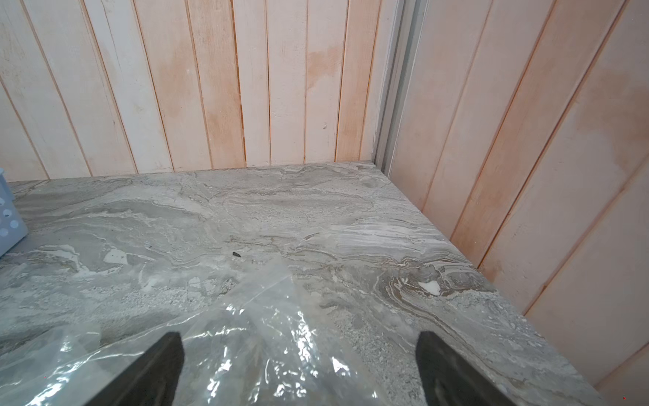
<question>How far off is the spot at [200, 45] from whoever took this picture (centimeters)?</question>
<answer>37.9 cm</answer>
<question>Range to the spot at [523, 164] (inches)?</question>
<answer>11.0 in</answer>
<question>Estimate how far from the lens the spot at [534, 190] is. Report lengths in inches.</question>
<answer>10.7 in</answer>
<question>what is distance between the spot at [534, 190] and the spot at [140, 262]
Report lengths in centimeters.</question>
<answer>43.2 cm</answer>
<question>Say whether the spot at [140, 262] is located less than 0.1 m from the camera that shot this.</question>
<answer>nope</answer>
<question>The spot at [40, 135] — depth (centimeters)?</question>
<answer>37.6 cm</answer>
